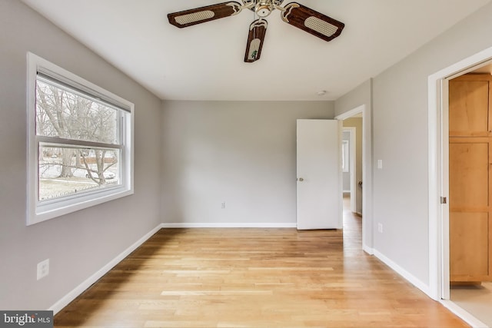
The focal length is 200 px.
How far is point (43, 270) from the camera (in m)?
1.48
